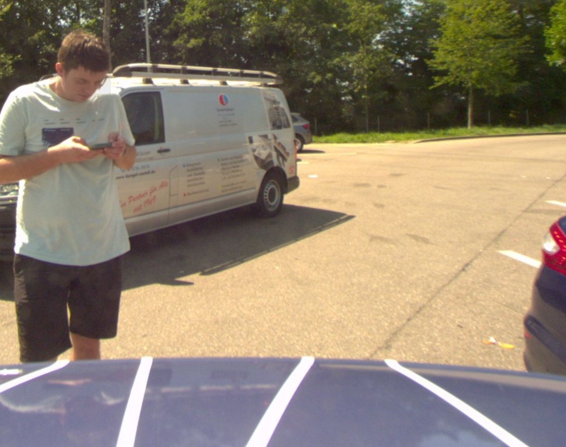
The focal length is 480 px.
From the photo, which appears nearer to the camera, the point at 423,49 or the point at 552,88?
the point at 423,49

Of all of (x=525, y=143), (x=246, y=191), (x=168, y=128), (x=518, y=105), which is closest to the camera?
(x=168, y=128)

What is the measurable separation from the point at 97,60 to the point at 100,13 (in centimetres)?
624

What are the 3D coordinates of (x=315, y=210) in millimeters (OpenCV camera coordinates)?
(434, -225, 8369)

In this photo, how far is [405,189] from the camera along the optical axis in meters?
10.6

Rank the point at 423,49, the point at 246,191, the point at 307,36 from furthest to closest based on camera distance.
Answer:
1. the point at 423,49
2. the point at 307,36
3. the point at 246,191

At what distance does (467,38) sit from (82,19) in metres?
22.6

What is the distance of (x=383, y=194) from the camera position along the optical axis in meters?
10.2

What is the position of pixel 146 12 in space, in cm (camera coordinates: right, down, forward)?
(-822, -1284, 2683)

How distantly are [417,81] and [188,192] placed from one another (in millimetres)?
35461

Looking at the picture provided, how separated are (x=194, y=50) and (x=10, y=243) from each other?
24944 mm

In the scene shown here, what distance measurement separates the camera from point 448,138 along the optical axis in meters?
24.4

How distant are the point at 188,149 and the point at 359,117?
30.1 m

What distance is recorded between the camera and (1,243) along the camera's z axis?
1.70 meters

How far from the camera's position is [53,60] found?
66.0 feet

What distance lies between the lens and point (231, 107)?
6.22 m

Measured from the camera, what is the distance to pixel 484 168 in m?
14.4

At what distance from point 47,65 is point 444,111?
2912 centimetres

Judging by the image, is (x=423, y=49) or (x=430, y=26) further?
(x=430, y=26)

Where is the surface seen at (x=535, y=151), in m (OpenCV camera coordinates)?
(8.31, -2.72, 19.43)

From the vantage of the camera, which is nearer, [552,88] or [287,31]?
[287,31]

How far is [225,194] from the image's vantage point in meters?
6.07

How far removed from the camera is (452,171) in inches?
544
